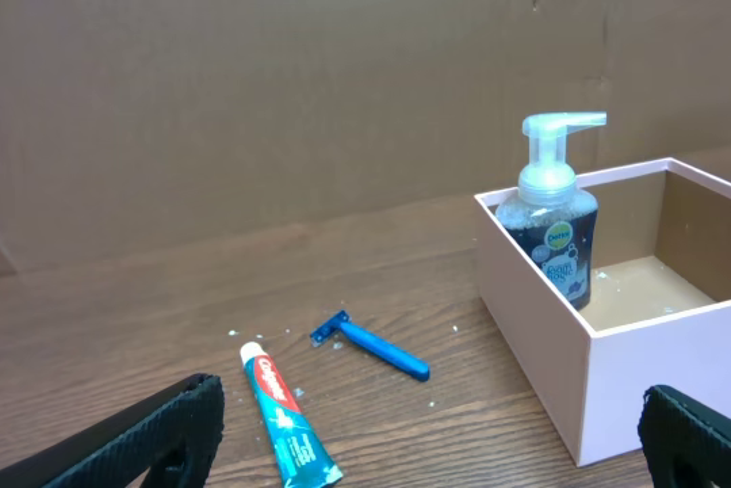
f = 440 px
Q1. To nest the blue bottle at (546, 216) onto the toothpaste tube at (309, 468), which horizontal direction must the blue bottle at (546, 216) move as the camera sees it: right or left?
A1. left

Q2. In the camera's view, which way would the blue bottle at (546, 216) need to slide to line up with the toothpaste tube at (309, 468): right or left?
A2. left

